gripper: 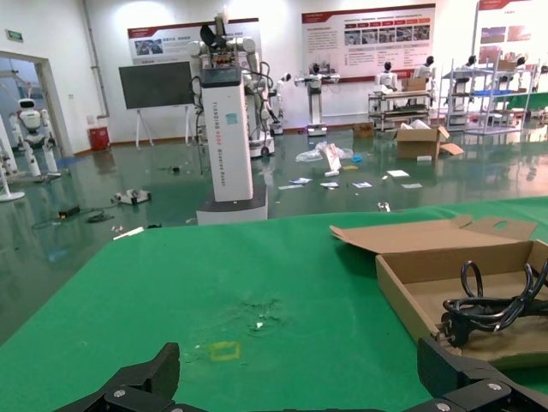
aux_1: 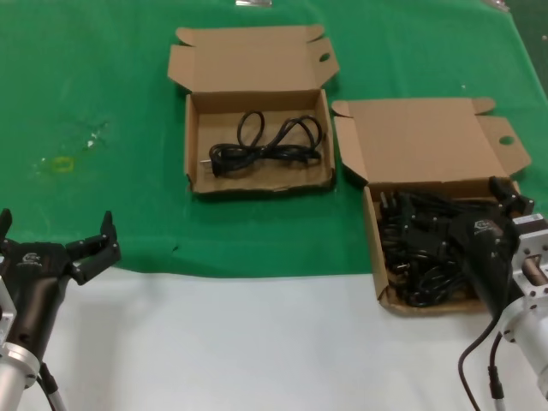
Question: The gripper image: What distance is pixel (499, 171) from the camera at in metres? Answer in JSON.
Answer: {"value_m": 3.59}

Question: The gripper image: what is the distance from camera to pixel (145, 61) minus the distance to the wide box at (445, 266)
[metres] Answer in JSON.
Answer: {"value_m": 5.79}

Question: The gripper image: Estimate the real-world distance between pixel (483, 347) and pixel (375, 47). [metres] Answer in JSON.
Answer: {"value_m": 6.80}

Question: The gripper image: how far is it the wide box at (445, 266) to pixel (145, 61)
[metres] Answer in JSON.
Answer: {"value_m": 6.96}

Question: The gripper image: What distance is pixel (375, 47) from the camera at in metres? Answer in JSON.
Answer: {"value_m": 6.21}

